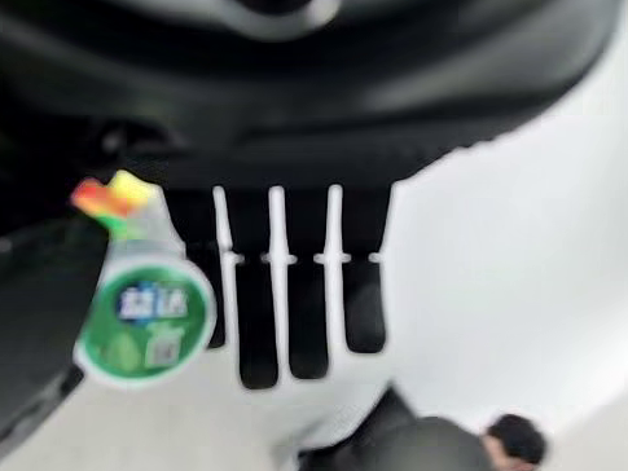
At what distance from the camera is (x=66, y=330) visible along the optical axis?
0.088m

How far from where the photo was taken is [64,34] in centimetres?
4.3

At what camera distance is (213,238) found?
0.149 metres

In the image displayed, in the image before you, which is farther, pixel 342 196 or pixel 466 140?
pixel 342 196

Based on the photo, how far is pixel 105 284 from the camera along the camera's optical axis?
0.138 m

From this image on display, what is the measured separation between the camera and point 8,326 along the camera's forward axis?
7.4 cm

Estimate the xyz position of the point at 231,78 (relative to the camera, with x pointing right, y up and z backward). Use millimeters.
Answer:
(-11, 19, -49)

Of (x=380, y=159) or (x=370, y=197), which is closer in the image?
(x=380, y=159)

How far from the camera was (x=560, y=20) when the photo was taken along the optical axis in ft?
0.153

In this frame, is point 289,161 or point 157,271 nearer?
point 289,161

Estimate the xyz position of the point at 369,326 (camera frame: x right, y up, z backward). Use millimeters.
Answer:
(19, -32, -138)

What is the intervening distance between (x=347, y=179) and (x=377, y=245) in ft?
0.192

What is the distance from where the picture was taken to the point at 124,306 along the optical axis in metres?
0.143

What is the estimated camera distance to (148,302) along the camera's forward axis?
14.5 cm

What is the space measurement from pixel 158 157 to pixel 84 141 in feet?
0.037

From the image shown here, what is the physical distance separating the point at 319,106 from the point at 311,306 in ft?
0.306

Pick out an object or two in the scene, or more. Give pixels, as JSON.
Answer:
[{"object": "cup", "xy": [146, 326]}]
